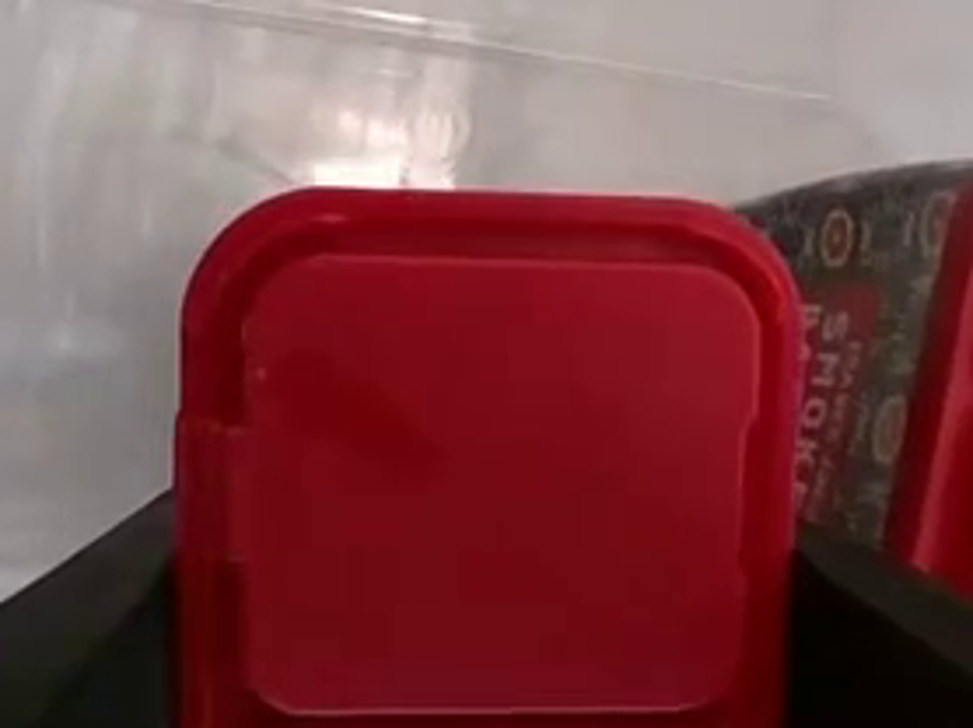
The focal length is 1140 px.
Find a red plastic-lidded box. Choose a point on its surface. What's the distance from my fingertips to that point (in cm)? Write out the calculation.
Where the fingertips would meet: at (455, 538), depth ≈ 10.9 cm
Red plastic-lidded box: at (488, 369), depth ≈ 8.2 cm
Forward = object depth − fingertip depth = 8.2 − 10.9 = -2.7 cm
Right of the fingertips ≈ 0.0 cm
Down from the fingertips ≈ -1.7 cm
Straight-line distance = √(forward² + right² + down²) = √((-2.7)² + 0.0² + (-1.7)²) = 3.2 cm
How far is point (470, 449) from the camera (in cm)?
8.2
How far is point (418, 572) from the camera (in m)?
0.083
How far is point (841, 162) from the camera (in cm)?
20.4
